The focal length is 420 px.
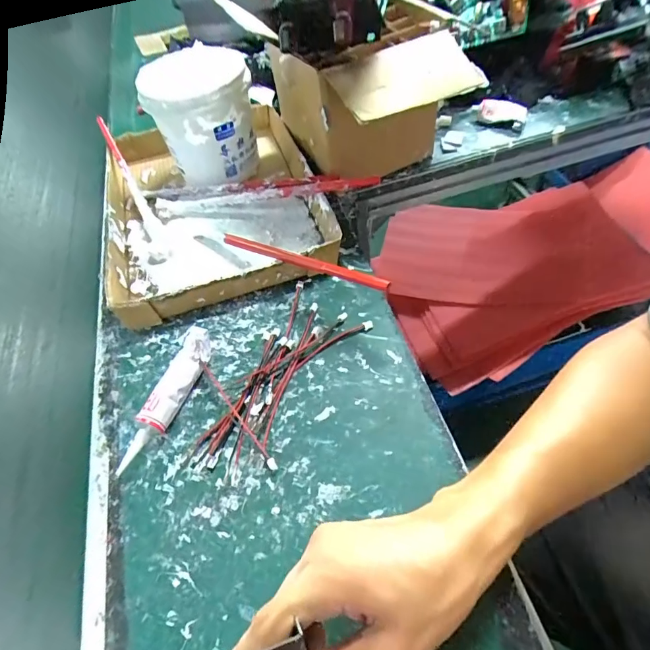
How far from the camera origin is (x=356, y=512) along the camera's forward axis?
0.301m

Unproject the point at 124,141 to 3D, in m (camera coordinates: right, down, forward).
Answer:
(-0.281, -0.257, 0.582)

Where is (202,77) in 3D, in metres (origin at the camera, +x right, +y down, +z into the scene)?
(-0.138, -0.278, 0.467)

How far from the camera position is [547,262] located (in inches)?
35.35

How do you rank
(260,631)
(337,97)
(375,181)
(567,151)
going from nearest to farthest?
(260,631) < (337,97) < (375,181) < (567,151)

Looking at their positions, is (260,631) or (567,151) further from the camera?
(567,151)

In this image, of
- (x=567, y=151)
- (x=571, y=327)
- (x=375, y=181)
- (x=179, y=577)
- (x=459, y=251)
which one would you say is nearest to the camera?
(x=179, y=577)

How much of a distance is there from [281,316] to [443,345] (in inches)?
22.20

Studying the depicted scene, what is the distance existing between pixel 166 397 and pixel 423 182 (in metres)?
0.389

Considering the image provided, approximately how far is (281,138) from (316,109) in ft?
0.508

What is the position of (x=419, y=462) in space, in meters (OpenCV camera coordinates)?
(0.073, 0.106, 0.320)

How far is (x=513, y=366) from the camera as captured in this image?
2.659 ft

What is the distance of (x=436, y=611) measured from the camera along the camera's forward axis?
200mm

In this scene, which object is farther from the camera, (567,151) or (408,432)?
(567,151)

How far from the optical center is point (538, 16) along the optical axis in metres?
0.521

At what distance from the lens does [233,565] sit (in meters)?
0.291

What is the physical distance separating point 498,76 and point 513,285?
0.419 m

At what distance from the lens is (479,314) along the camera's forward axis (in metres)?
0.884

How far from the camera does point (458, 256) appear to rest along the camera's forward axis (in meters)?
0.972

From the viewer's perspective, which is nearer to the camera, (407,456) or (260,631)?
(260,631)

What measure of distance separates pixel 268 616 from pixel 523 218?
1.001 m

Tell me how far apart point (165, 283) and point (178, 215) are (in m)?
0.108

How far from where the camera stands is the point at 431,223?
1040mm
